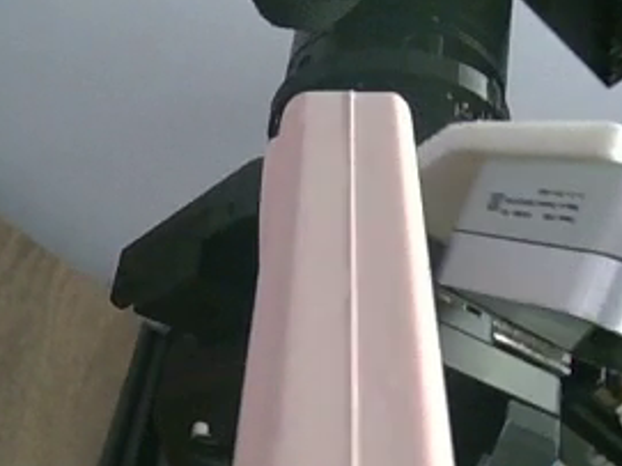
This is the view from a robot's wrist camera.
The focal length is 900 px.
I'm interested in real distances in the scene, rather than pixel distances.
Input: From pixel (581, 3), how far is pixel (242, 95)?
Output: roughly 49.2 cm
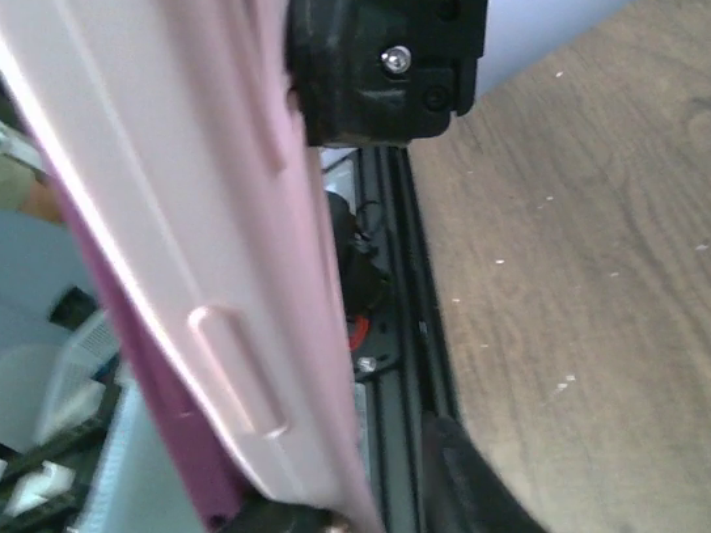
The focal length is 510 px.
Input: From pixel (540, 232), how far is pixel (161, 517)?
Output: roughly 51.0 cm
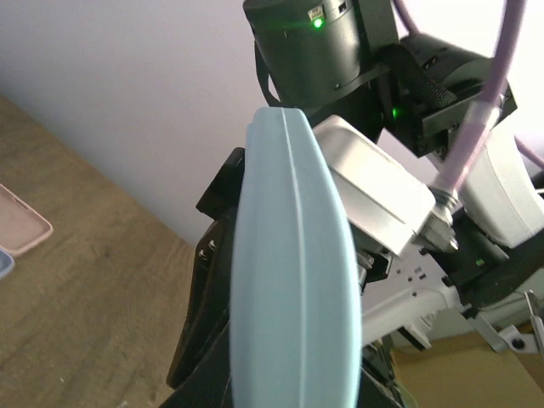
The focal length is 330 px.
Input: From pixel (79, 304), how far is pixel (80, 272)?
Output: roughly 5.0 cm
